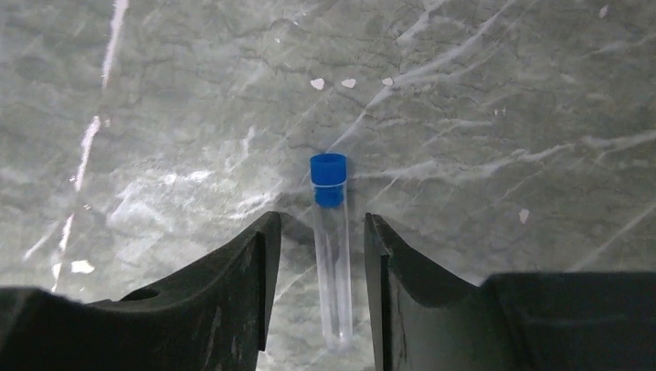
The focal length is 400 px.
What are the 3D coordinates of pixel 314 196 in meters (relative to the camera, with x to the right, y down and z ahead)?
(-0.005, 0.004, 0.150)

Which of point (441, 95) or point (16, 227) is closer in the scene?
point (441, 95)

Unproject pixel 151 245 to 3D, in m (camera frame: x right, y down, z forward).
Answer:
(-0.070, 0.024, 0.160)

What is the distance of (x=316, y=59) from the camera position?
0.134 metres

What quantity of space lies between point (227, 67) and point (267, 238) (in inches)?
2.36

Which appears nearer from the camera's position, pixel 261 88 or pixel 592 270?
pixel 261 88

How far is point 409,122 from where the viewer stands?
0.461 feet

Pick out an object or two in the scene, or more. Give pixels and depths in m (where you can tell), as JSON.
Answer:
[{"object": "blue-capped clear tube", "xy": [332, 257]}, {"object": "worktop", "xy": [492, 65], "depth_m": 0.133}]

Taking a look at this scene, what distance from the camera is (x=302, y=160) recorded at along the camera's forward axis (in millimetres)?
146

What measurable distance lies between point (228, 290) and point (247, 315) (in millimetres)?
19

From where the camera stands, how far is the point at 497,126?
0.459 ft

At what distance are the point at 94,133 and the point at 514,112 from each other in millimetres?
152

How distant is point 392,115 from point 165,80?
80 millimetres

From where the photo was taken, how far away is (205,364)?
0.069 m

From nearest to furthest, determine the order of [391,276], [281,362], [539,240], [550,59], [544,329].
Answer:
[544,329] < [391,276] < [550,59] < [539,240] < [281,362]

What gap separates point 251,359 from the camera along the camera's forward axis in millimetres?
110

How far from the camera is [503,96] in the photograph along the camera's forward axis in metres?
0.136

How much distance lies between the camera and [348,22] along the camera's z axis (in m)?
0.129
